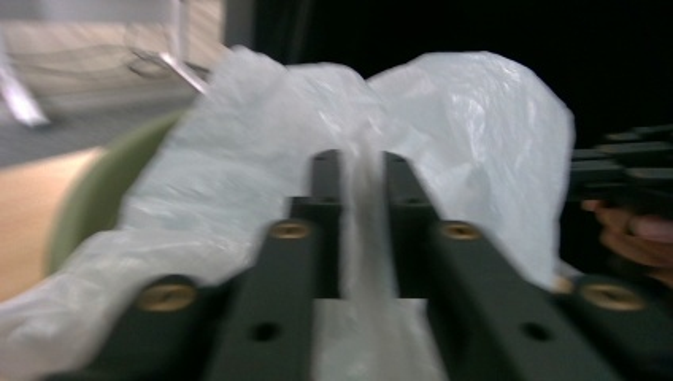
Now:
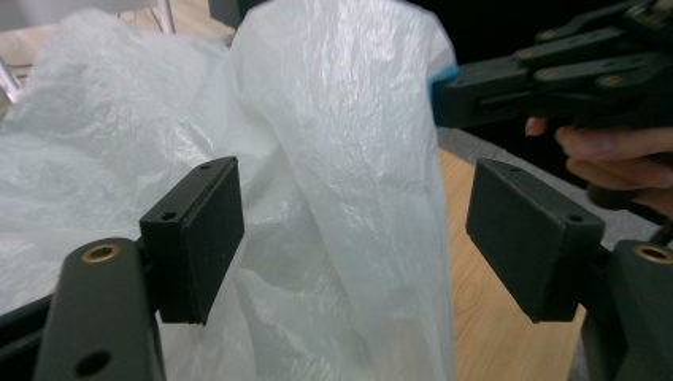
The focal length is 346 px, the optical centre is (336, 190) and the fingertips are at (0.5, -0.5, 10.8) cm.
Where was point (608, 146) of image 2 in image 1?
[666, 232]
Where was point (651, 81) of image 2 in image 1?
out of view
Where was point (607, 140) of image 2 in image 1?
[667, 227]
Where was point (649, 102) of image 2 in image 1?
out of view
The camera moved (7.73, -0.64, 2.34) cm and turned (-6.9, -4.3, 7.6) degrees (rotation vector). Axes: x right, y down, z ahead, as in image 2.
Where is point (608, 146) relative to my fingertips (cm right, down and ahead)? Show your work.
Match in image 1: (666, 232)
Lens distortion: small
Corrected for the turn = (666, 232) rotated by (6.9, 4.3, -7.6) degrees = (720, 143)
Parallax in x = 720 - 608 = 112 px
Pixels from centre = 720 - 336 = 384 px
Depth = (focal length * move right - pixels from centre * move ahead) / parallax = (346 * 7.73 - 384 * 2.34) / 112 = (2674.58 - 898.56) / 112 = 1776.02 / 112 = 15.9 cm
Right of the camera: about 12.7 cm
Down from the camera: about -2.0 cm
From the fingertips = (right, down, depth) - fingertips = (12.7, -2.0, 15.9) - (0.5, -0.5, 10.8) = (12.2, -1.5, 5.1) cm
Between the fingers? no
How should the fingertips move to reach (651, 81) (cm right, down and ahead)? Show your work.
Match in image 1: out of view, so can't triangulate
Depth: about 14.7 cm
Right of the camera = (x - centre x) * depth / focal length = (651 - 336) * 14.7 / 346 = 13.4 cm
Down from the camera = (y - centre y) * depth / focal length = (81 - 190) * 14.7 / 346 = -4.6 cm
From the fingertips = (right, down, depth) - fingertips = (13.4, -4.6, 14.7) - (0.5, -0.5, 10.8) = (12.9, -4.1, 3.9) cm
Between the fingers? no
